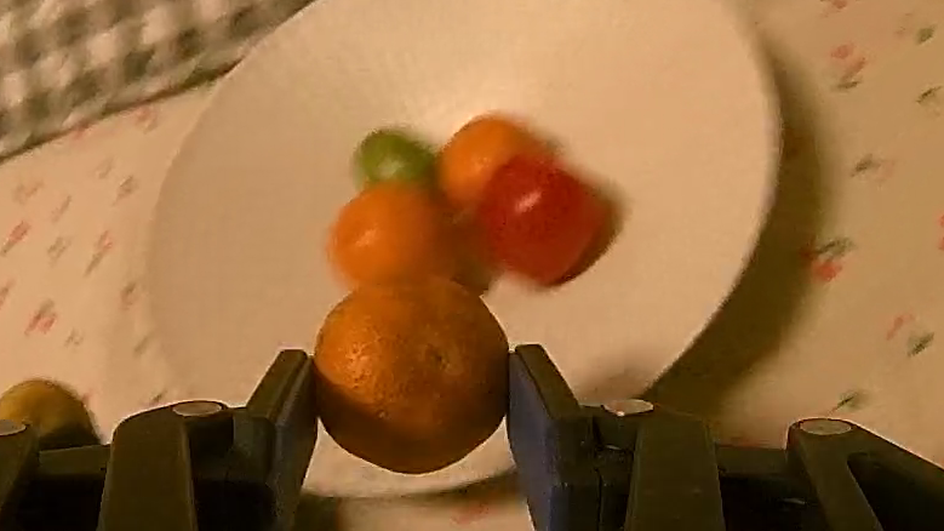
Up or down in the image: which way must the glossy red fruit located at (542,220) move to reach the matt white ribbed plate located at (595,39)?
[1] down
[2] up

2

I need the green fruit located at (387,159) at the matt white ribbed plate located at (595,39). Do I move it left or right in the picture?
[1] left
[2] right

2

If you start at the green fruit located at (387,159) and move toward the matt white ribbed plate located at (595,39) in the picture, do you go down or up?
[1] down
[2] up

2

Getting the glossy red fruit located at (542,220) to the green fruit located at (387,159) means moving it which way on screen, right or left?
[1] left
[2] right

1

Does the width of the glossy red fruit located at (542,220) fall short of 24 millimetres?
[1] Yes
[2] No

2

